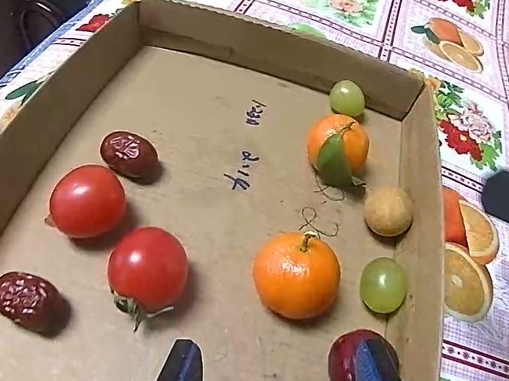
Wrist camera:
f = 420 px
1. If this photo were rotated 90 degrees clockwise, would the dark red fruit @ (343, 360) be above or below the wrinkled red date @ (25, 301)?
below
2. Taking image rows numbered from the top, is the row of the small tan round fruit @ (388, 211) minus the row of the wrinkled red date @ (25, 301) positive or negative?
negative
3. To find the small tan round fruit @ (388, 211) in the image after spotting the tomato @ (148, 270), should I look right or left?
right
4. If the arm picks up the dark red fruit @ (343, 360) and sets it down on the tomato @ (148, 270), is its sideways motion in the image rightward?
no
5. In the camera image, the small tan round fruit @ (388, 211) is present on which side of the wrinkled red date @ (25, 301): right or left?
right
